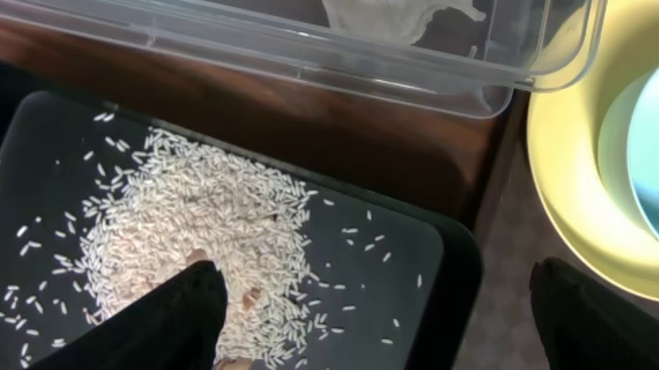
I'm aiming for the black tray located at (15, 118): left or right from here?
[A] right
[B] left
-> B
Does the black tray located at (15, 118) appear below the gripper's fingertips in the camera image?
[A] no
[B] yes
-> A
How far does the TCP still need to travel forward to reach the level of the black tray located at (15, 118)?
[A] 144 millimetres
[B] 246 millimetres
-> A
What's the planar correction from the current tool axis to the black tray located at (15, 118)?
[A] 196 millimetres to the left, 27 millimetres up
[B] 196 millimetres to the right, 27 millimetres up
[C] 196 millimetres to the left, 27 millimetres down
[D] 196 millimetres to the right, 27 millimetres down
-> C
